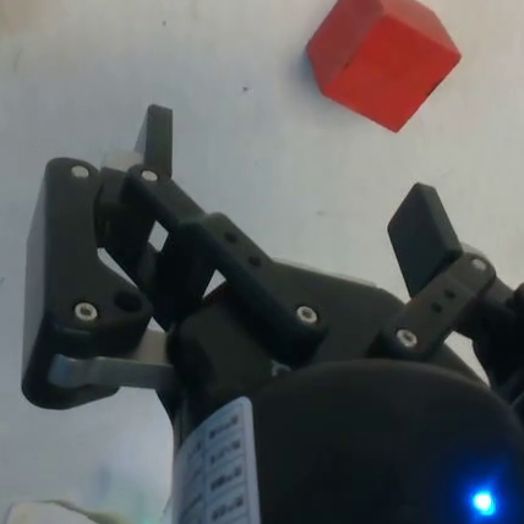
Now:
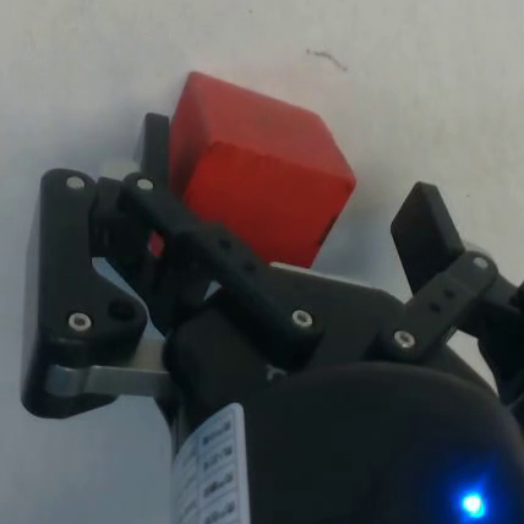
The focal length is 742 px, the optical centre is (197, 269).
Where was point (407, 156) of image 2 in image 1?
[484, 53]
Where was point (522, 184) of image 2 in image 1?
out of view
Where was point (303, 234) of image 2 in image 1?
[420, 86]
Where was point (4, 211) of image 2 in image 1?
[211, 45]
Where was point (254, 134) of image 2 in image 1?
[405, 15]
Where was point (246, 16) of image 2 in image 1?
out of view
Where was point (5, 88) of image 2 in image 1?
out of view
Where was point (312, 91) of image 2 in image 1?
out of view
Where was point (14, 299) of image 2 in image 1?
[196, 110]
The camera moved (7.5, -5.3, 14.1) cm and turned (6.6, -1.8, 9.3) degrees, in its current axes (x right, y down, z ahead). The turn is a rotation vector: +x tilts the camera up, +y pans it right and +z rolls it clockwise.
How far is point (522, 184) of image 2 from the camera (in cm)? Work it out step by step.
In image 1: out of view, so can't triangulate
Estimated depth ~ 29.3 cm
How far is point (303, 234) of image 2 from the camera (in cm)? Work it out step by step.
In image 1: (420, 86)
Lens distortion: small
With the camera's turn undone = (420, 86) rotated by (-6.6, 1.8, -9.3) degrees = (415, 138)
Parallax in x = 415 - 303 = 112 px
Pixels from centre = 415 - 197 = 218 px
Depth = (focal length * move right - pixels from centre * move ahead) / parallax = (742 * 7.5 - 218 * 14.1) / 112 = (5565 - 3073.8) / 112 = 2491.2 / 112 = 22.2 cm
